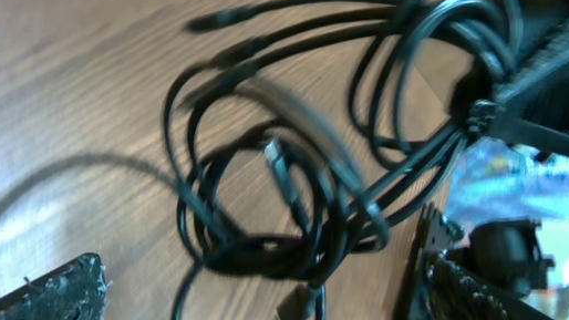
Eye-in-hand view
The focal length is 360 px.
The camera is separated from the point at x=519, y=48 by 5.7 in.
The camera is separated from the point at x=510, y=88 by 5.2 in.
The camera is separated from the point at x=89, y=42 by 13.4 in.
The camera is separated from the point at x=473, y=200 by 42.4 in.
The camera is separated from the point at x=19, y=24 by 11.9 in.
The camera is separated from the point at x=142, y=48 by 15.0 in.
